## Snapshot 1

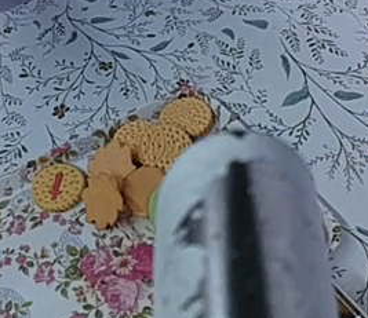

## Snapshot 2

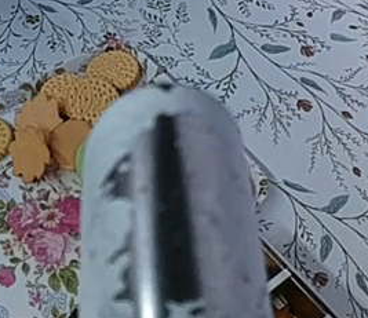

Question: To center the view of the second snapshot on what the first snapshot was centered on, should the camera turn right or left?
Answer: left

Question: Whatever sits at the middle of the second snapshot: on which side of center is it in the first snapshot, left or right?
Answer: right

